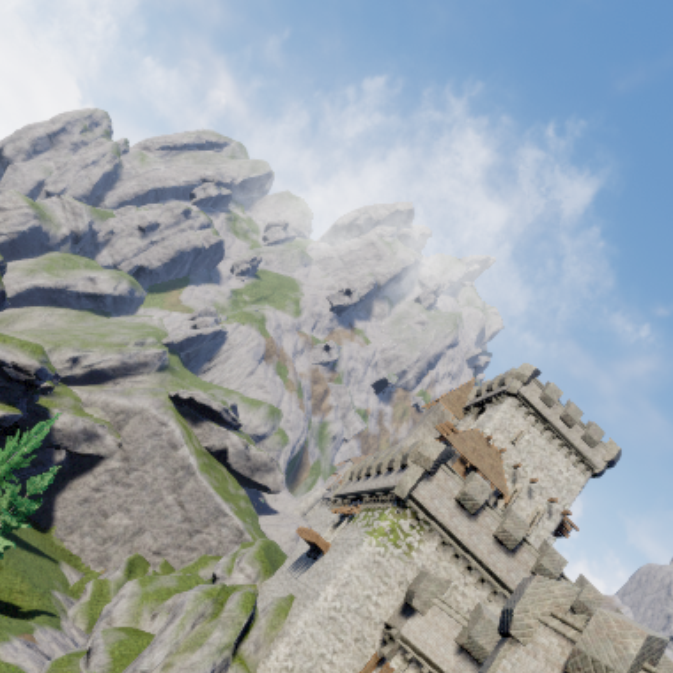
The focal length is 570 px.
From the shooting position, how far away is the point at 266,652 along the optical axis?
29096mm

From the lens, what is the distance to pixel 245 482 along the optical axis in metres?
78.7

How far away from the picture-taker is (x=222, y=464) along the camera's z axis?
73.0 metres

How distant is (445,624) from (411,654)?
2.13 m

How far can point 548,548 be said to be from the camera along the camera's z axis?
31.5 m

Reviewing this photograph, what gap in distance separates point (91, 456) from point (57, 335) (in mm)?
19672

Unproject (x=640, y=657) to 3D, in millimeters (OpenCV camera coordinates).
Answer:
(7308, 7747, 12771)

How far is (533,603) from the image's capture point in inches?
601

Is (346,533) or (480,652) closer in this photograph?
(480,652)

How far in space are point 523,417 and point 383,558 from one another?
2253cm

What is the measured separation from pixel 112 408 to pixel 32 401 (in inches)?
457

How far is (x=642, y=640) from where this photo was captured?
12833 mm

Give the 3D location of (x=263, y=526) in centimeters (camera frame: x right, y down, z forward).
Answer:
(-933, 2523, 7378)

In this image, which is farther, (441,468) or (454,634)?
(441,468)

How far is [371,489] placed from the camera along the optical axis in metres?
37.6

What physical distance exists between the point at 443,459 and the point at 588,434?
71.6 ft

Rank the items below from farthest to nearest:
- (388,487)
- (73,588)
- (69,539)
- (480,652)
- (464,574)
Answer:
1. (69,539)
2. (73,588)
3. (388,487)
4. (464,574)
5. (480,652)

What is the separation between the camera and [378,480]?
1506 inches

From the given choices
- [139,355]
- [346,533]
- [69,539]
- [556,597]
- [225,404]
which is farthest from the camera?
[139,355]

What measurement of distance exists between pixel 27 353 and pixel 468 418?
4254cm

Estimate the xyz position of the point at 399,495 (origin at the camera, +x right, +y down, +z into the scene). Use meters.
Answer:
(3.64, 9.04, 31.29)

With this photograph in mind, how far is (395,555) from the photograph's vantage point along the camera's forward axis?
1201 inches

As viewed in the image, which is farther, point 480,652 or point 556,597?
point 480,652
